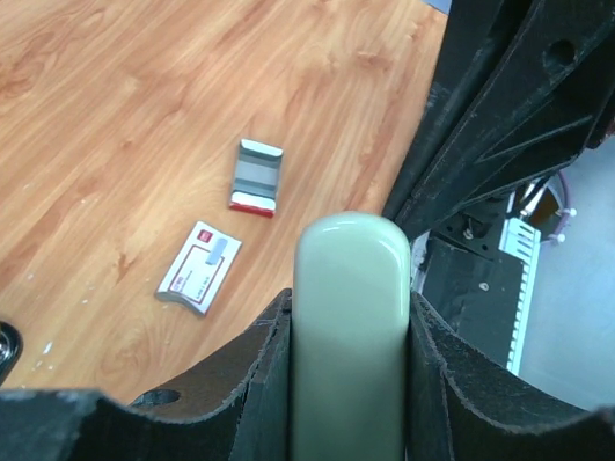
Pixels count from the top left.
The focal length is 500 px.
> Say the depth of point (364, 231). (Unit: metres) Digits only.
0.12
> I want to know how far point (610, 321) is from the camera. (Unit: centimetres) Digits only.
49
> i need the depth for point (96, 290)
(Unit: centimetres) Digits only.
38
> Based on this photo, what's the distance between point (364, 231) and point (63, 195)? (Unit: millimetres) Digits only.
351
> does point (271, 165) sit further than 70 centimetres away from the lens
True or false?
false
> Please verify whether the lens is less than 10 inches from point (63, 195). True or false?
false
